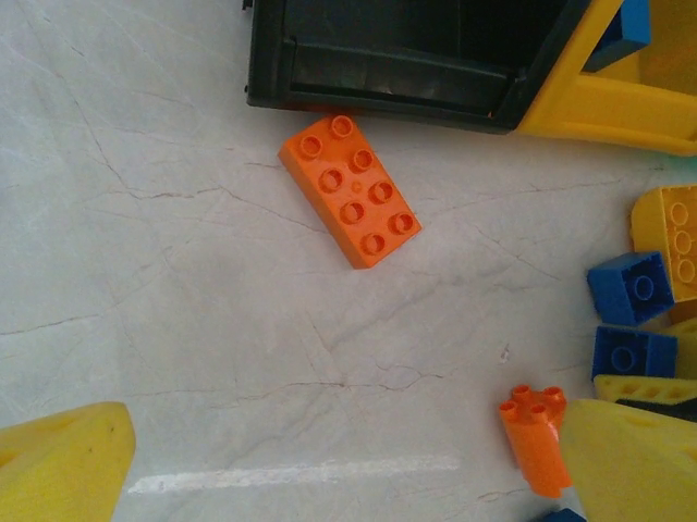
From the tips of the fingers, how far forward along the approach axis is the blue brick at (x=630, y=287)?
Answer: Approximately 5.0 in.
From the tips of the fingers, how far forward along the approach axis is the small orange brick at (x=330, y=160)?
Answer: Approximately 4.4 in.
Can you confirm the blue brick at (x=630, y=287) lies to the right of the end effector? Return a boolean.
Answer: True
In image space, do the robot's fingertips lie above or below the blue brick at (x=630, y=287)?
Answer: Below.
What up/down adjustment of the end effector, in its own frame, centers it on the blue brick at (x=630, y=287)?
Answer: Down by 1.5 in.
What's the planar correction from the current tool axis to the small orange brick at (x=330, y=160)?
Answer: Left by 0.2 in, then up by 1.3 in.
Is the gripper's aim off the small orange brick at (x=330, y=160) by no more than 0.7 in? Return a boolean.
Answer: False
